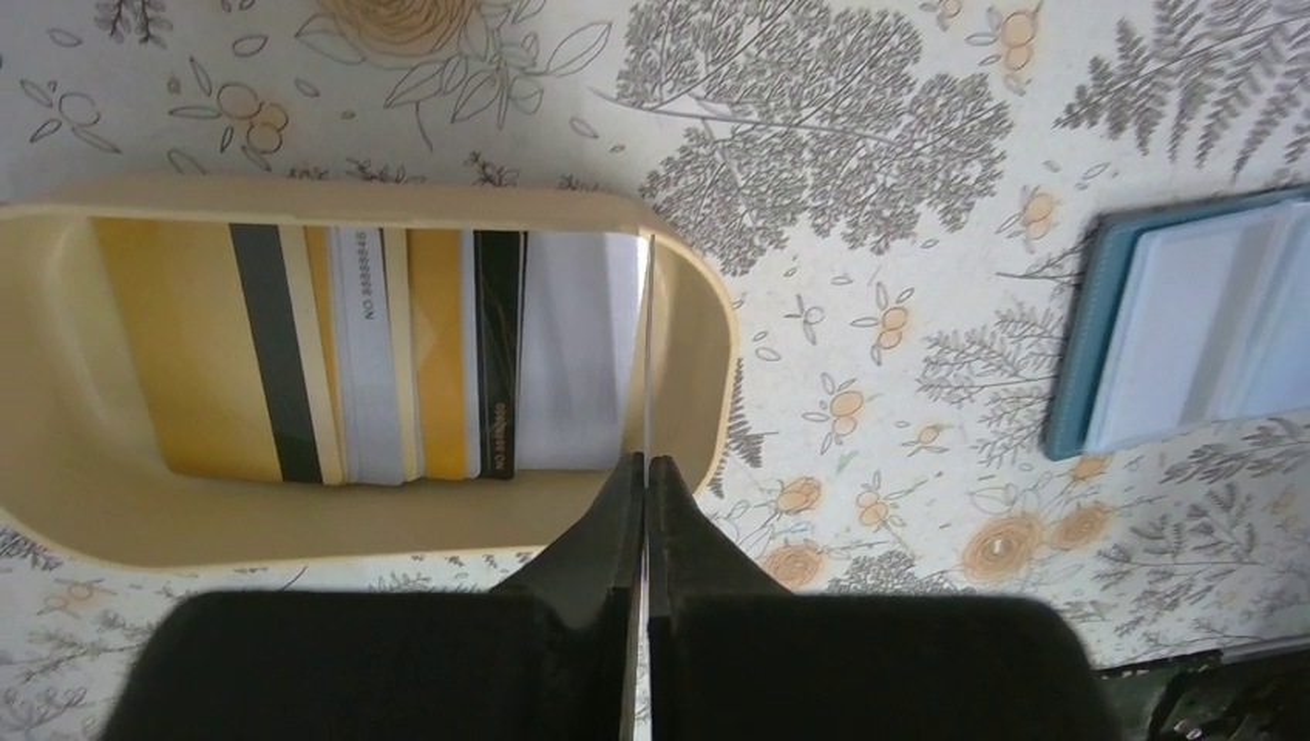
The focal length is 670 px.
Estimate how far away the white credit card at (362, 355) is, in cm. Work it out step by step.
True size ≈ 1.6 cm
Opposite edges: (336, 358), (392, 353)
Apparent size = √((392 - 336)² + (358 - 353)²) = 56 px
Distance = focal length × true size / apparent size = 670 × 1.6 / 56 = 19.1 cm
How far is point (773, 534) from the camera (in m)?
0.277
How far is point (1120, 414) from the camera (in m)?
0.267
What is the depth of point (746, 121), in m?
0.195
